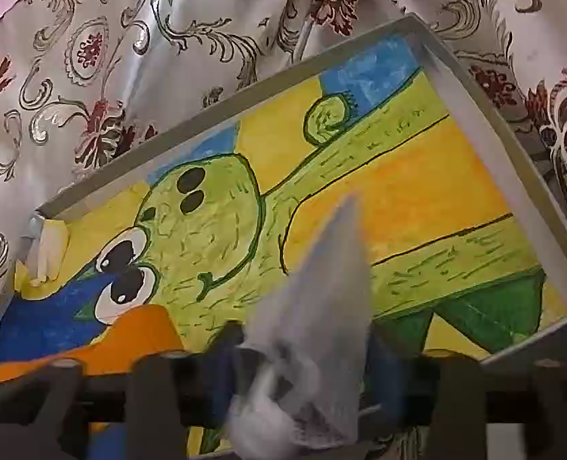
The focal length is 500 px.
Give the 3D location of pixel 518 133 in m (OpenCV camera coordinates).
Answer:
(0.105, -0.043, 0.204)

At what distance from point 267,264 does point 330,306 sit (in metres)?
0.15

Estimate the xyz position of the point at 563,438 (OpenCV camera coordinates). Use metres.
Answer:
(0.040, 0.031, 0.060)

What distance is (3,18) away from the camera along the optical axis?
531 mm

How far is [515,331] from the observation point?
0.17 meters

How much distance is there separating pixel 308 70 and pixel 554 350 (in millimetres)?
267

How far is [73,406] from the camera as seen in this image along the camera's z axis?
7.5 cm

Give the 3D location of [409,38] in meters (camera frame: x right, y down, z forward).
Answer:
(0.085, -0.131, 0.318)

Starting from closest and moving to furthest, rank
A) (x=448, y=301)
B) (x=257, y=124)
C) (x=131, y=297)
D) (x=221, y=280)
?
(x=448, y=301)
(x=221, y=280)
(x=131, y=297)
(x=257, y=124)

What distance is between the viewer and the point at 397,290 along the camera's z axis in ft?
0.72

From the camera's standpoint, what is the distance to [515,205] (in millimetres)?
204

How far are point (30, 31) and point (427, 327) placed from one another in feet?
1.80

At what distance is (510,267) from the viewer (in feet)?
0.63

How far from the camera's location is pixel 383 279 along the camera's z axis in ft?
0.75

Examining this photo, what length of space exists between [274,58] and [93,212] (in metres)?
0.20

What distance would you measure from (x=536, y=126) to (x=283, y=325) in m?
0.15

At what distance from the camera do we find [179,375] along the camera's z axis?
0.09m

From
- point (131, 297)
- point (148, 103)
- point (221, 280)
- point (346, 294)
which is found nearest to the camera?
point (346, 294)

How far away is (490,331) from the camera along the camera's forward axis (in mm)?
181

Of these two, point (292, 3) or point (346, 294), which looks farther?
point (292, 3)

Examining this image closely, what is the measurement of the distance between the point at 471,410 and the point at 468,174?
0.19 meters

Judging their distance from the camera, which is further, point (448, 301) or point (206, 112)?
point (206, 112)

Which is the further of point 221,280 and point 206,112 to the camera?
point 206,112
